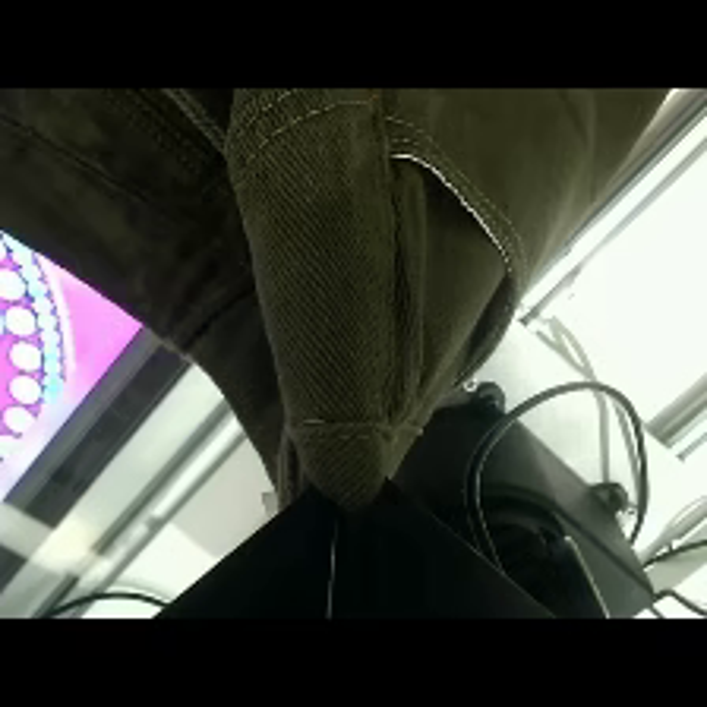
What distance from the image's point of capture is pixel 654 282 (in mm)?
391

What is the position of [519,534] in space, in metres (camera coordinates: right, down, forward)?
(0.085, 0.076, 0.338)

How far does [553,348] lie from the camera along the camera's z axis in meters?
0.40

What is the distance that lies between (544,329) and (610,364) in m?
0.05

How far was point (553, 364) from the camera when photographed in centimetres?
40.5

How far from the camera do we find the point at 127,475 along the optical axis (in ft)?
1.47

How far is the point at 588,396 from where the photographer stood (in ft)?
1.37

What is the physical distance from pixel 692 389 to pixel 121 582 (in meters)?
0.36

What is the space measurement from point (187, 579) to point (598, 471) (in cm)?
26.1

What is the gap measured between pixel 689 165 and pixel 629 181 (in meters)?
0.03

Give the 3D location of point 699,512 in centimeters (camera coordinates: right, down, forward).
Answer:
(22.6, 9.0, 46.3)

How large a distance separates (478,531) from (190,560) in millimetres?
220

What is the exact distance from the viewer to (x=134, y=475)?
1.465 feet

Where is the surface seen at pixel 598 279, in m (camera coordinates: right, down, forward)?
(0.138, -0.044, 0.388)

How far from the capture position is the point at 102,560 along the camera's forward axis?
0.48 m

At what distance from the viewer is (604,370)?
413 mm

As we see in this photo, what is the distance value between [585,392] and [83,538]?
311mm

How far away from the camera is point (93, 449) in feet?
1.43
